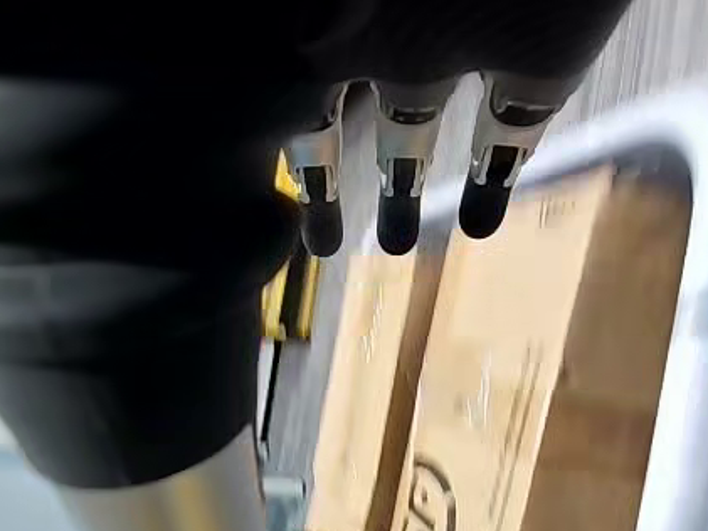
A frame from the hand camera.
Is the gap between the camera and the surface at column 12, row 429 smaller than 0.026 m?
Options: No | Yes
No
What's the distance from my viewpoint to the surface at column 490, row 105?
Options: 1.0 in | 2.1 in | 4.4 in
4.4 in
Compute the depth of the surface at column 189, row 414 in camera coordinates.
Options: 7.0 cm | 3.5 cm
7.0 cm
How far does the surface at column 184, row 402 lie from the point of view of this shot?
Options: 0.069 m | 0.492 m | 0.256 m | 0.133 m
0.069 m
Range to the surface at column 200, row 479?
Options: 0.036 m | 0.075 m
0.075 m
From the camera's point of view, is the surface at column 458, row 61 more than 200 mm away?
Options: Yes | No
No
